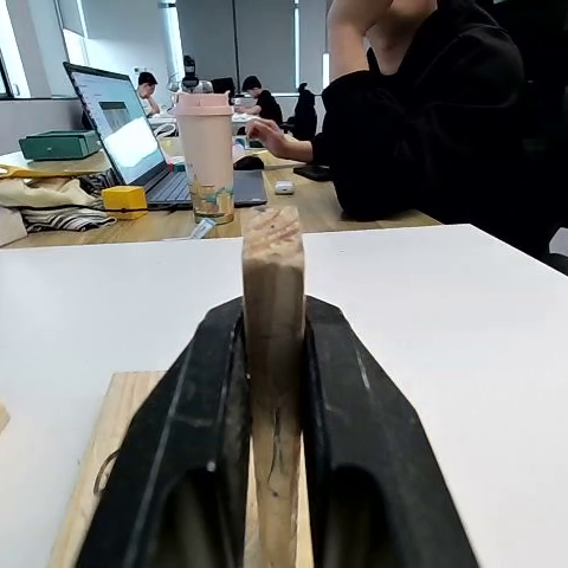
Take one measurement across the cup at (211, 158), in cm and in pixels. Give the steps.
True size ~ 6.7 cm
Endpoints: (185, 159), (231, 158)
Size in pixels = sqrt((231 - 185)**2 + (159 - 158)**2) = 46 px
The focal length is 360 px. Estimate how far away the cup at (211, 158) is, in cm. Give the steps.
Depth = focal length * true size / size in pixels = 360 * 6.7 / 46 = 52.4 cm
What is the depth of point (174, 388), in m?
0.06
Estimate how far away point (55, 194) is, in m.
0.54
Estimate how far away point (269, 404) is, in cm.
8.0
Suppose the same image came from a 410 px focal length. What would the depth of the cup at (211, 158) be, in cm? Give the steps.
Depth = focal length * true size / size in pixels = 410 * 6.7 / 46 = 59.7 cm
